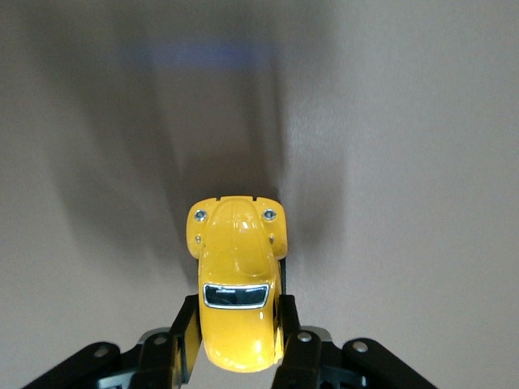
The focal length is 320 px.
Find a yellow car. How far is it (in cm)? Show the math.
Pixel: (237, 232)
Endpoints: (236, 196), (236, 371)
Size in pixels = 371 − 196 = 175 px
Physical size ≈ 7.7 cm
Depth = focal length × physical size ÷ size in pixels = 320 × 7.7 ÷ 175 = 14.1 cm
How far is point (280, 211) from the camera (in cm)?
14.1
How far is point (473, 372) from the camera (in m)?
0.21
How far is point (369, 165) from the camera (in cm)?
15.3
